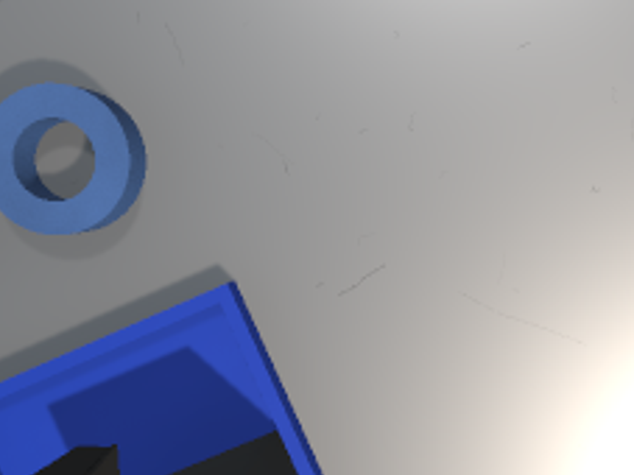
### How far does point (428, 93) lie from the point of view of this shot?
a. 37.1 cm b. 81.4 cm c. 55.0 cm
a

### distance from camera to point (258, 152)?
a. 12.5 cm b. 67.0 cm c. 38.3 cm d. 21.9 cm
c

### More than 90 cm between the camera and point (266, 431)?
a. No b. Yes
a

